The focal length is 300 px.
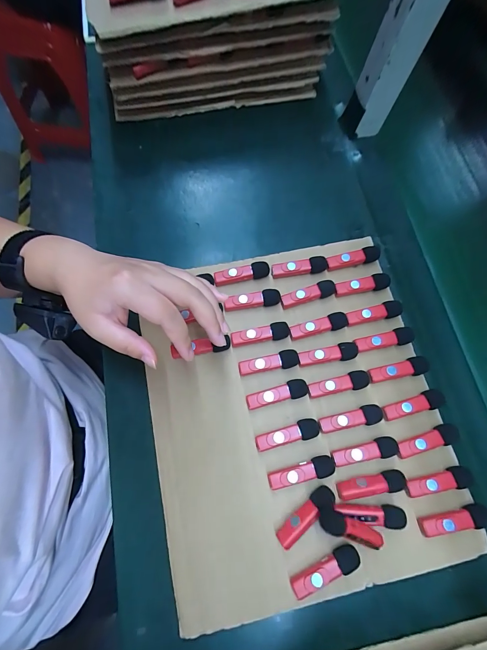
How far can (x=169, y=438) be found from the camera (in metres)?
0.313

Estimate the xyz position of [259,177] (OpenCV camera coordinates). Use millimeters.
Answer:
(22, -202, 411)

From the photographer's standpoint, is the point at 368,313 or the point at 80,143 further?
the point at 80,143

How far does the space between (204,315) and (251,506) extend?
0.194 metres

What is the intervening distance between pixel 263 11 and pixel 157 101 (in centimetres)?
16.6

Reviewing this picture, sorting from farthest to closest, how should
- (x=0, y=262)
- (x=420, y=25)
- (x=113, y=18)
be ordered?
(x=113, y=18)
(x=420, y=25)
(x=0, y=262)

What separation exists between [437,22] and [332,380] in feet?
1.239

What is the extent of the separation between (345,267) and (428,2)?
254mm

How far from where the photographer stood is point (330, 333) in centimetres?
35.0

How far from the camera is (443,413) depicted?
313 mm

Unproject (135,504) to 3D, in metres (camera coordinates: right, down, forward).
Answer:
(-0.109, 0.182, 0.303)

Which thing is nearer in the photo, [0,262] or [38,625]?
[0,262]

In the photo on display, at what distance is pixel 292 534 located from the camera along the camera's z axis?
0.272 meters

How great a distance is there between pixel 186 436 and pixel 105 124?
1.520 ft

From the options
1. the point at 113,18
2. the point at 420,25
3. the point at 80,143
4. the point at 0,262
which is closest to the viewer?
the point at 0,262

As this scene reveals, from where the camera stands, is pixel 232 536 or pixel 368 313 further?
pixel 368 313

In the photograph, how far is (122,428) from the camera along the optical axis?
0.322m

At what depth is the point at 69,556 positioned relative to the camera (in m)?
0.320

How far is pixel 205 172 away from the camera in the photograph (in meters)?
0.422

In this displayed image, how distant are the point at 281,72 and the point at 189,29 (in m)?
0.137

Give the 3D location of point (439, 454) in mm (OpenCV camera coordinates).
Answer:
(198, 130, 303)

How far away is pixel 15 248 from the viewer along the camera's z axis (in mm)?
272

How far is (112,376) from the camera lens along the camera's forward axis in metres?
0.325
